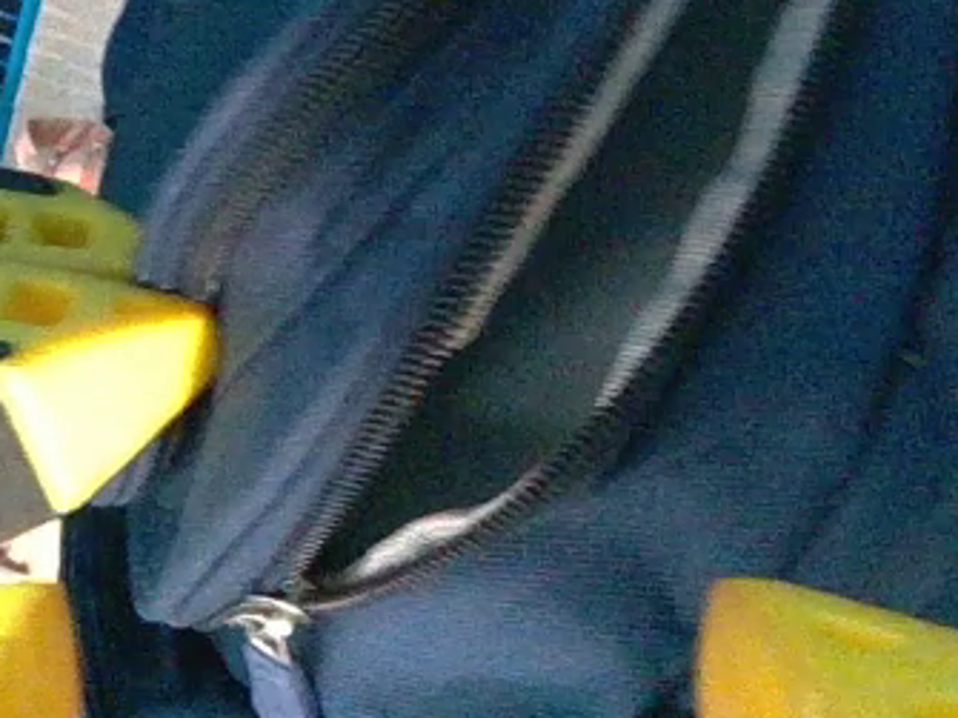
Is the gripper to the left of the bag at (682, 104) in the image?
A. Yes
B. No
A. Yes
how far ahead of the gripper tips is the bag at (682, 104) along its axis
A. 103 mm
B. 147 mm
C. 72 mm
C. 72 mm
